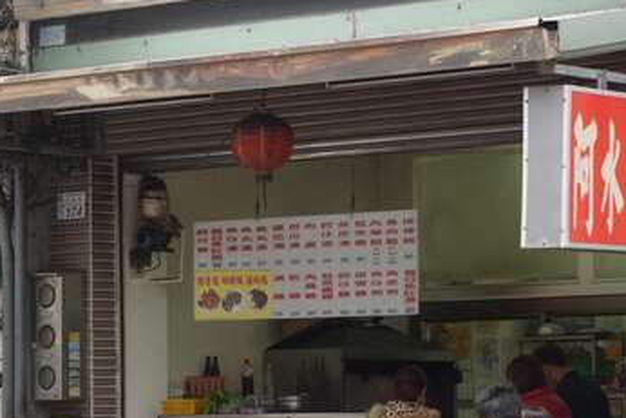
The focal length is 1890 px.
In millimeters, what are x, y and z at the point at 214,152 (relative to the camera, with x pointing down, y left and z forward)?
(-382, 672, 12947)

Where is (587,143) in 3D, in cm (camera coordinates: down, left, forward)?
(-33, -140, 961)

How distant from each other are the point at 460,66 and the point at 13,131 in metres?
4.44

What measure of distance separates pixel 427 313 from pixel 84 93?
5000 millimetres

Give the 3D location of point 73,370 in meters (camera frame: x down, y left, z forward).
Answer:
(1.11, 1.65, 13.05)

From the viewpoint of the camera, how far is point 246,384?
13826mm

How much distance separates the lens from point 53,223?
1335cm

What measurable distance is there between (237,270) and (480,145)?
224 centimetres

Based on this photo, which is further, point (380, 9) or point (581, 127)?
point (380, 9)

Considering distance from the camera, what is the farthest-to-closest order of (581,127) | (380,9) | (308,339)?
(308,339), (380,9), (581,127)

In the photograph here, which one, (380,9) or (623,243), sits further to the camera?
(380,9)

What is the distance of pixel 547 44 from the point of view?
30.5 feet

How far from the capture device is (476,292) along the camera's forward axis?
48.6ft

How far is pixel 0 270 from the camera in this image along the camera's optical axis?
13.2m

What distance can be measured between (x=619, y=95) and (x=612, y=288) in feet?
15.2

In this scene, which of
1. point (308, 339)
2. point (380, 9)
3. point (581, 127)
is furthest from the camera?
point (308, 339)

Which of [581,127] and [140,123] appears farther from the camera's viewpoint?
[140,123]

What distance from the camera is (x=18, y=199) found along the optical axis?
515 inches

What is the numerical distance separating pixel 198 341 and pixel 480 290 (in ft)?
7.76

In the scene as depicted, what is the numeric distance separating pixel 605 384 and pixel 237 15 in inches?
161

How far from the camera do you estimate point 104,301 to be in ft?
43.4

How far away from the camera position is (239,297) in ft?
43.4

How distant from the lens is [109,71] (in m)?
10.8
